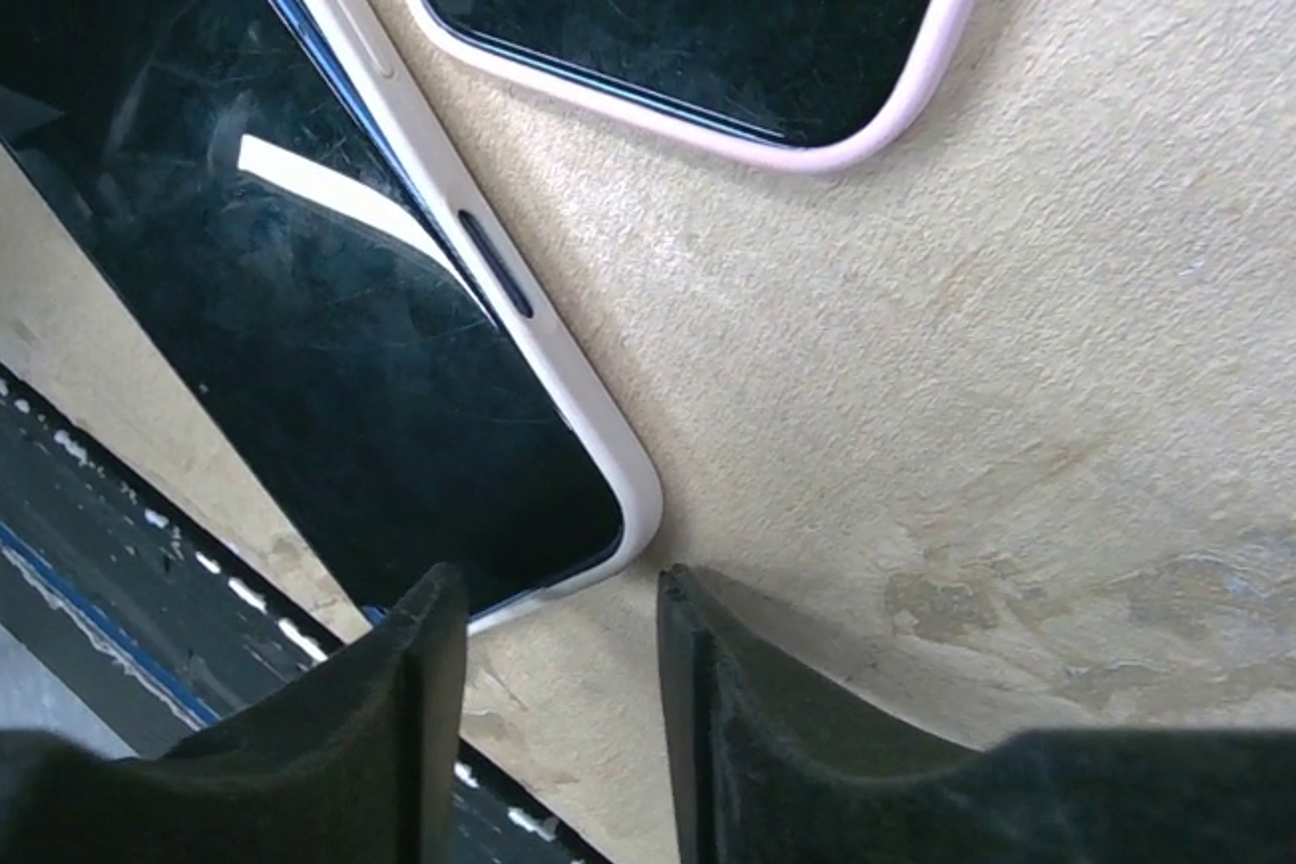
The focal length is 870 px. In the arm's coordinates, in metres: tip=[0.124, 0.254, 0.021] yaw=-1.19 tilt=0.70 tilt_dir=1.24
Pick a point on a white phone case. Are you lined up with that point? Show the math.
White phone case: at (610, 456)
Spot straight below the gripper: (568, 575)
Error right in the picture ≈ 0.007 m
Error up in the picture ≈ 0.023 m
Picture right, in the arm's axes = (cos(yaw), sin(yaw)) = (cos(-1.19), sin(-1.19)) = (0.372, -0.928)
Picture up, in the arm's axes = (-sin(yaw), cos(yaw)) = (0.928, 0.372)
Move = error right × picture right + error up × picture up = 0.007 × (0.372, -0.928) + 0.023 × (0.928, 0.372) = (0.024, 0.002) m
Target = tip + move = (0.124, 0.254) + (0.024, 0.002) = (0.148, 0.256) m
Distance to move = √(0.024² + 0.002²) = 0.024 m
Lined up (within 0.02 m)? 0.024 ≥ 0.02, so no
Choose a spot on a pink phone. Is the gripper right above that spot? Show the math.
Pink phone: at (787, 84)
Spot straight below the gripper: (568, 575)
Error right in the picture ≈ 0.032 m
Error up in the picture ≈ 0.079 m
Picture right, in the arm's axes = (cos(yaw), sin(yaw)) = (cos(-1.19), sin(-1.19)) = (0.372, -0.928)
Picture up, in the arm's axes = (-sin(yaw), cos(yaw)) = (0.928, 0.372)
Move = error right × picture right + error up × picture up = 0.032 × (0.372, -0.928) + 0.079 × (0.928, 0.372) = (0.085, 0.000) m
Target = tip + move = (0.124, 0.254) + (0.085, 0.000) = (0.209, 0.254) m
Distance to move = √(0.085² + 0.000²) = 0.085 m
Lined up (within 0.02 m)? 0.085 ≥ 0.02, so no
